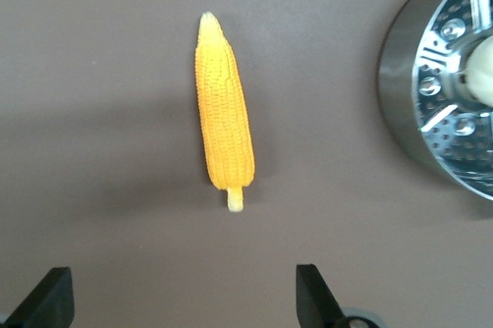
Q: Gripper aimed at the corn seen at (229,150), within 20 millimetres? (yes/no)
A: no
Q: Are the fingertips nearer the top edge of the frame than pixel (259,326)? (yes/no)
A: Yes.
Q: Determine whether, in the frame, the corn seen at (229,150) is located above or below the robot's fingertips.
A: The corn seen at (229,150) appears above the robot's fingertips in the frame.
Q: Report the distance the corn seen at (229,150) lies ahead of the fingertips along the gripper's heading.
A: Close to 0.218 metres.
